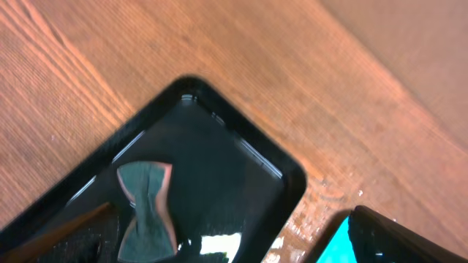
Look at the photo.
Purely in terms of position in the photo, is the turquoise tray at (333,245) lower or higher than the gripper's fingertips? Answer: The turquoise tray at (333,245) is lower in the photo.
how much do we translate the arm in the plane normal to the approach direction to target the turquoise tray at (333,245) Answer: Just 4.7 inches right and 7.0 inches down.
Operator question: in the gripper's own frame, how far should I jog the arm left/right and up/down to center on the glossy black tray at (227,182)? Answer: Go 0.3 inches left and 3.9 inches down.
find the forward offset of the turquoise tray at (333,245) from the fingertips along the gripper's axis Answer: Estimated 5.0 inches.
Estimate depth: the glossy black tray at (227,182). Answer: About 10.8 inches.
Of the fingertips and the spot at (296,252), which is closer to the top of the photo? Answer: The fingertips are nearer the top of the photo than the spot at (296,252).
